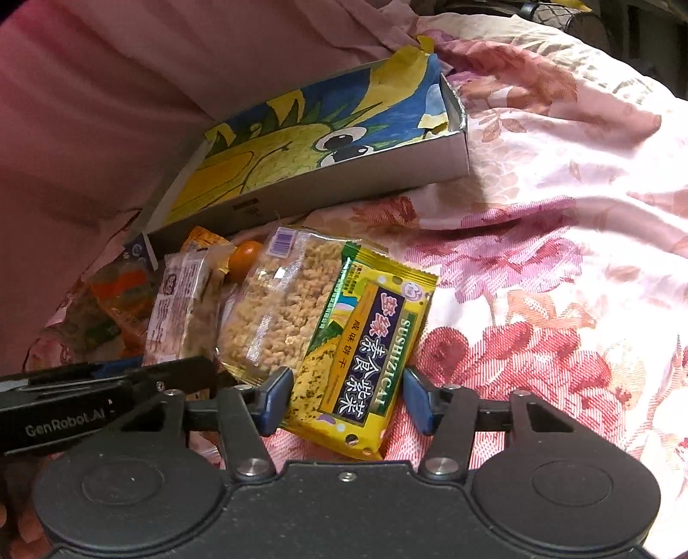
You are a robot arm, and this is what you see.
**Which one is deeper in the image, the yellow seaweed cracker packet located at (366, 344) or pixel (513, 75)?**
pixel (513, 75)

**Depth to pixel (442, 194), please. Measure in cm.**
21.7 centimetres

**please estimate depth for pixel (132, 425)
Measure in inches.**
2.7 inches

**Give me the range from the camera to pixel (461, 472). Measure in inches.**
2.1 inches

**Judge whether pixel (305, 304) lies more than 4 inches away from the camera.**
yes

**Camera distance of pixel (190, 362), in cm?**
15.1 centimetres

